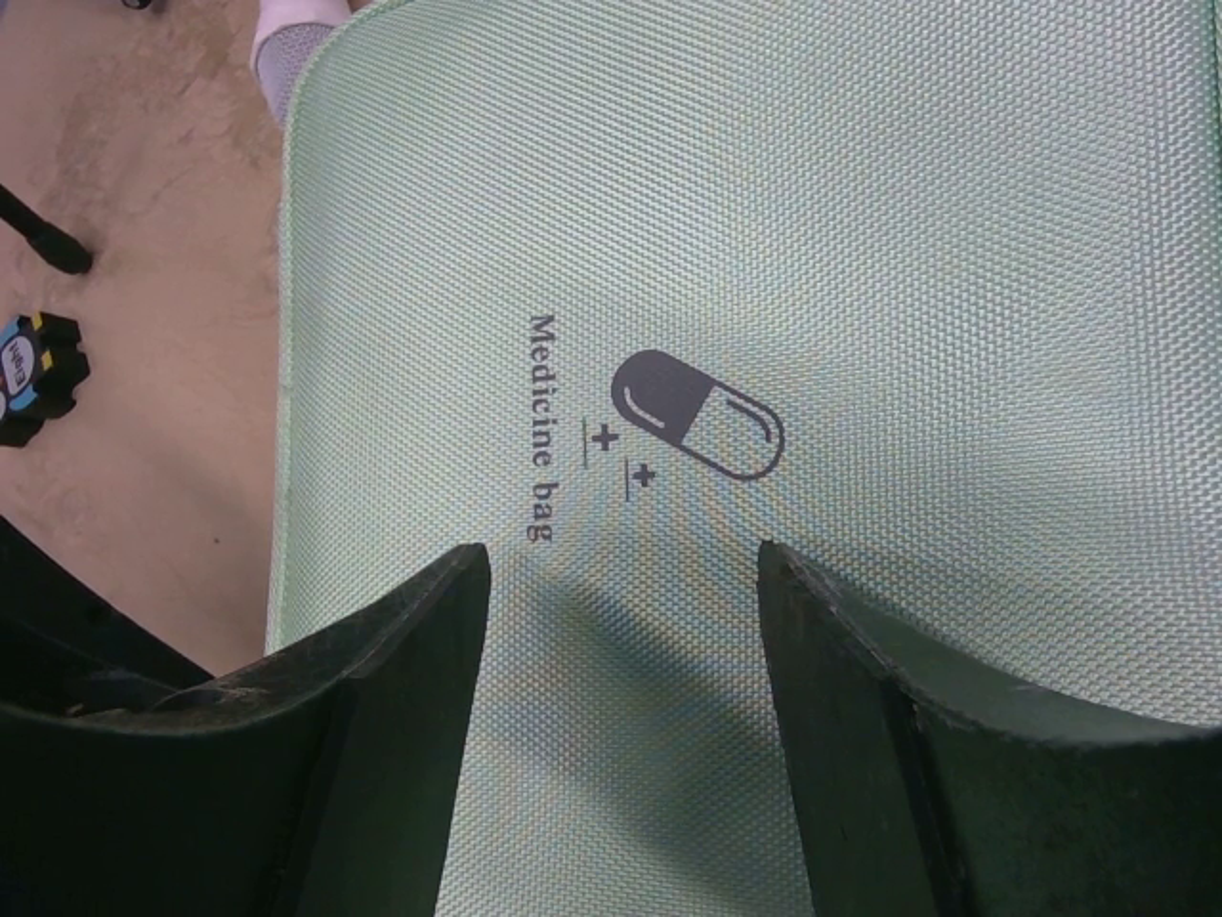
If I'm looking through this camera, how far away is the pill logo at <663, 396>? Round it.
about 16 centimetres
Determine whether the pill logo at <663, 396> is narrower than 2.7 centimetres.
yes
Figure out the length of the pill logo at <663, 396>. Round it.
about 4 centimetres
